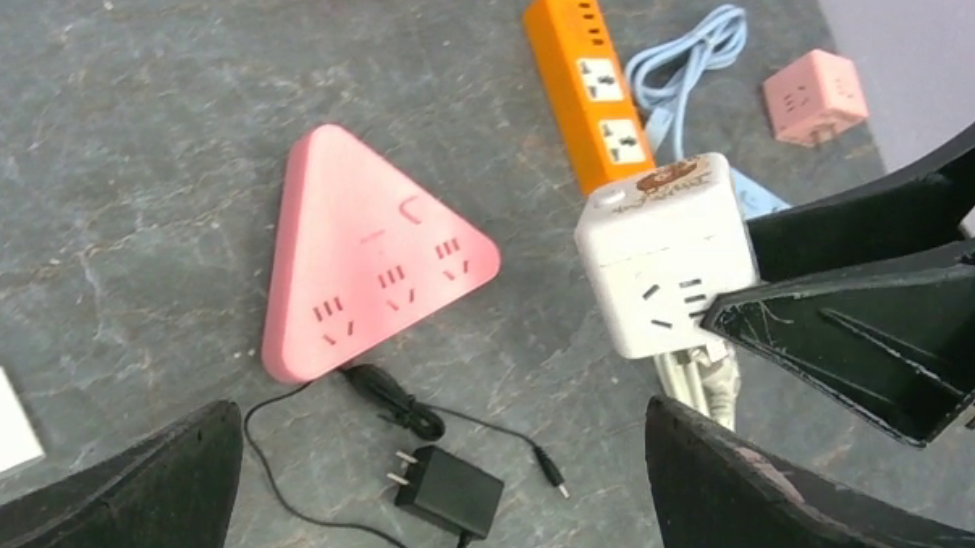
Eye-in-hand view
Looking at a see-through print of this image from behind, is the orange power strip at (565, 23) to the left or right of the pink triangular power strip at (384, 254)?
Left.
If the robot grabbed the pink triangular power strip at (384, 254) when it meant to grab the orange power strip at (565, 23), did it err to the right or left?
Left.
